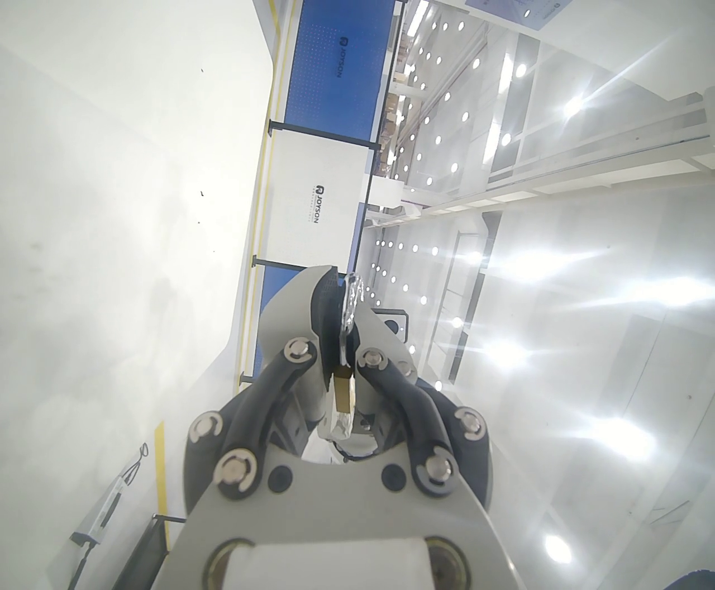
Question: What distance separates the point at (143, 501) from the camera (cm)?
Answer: 143.7 centimetres.

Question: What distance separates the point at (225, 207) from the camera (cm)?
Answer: 44.0 centimetres.

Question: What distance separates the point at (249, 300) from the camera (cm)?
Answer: 318.7 centimetres.

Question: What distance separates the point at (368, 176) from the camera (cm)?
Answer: 278.8 centimetres.

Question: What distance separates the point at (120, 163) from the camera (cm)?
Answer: 19.8 centimetres.

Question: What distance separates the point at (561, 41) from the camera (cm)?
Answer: 251.7 centimetres.

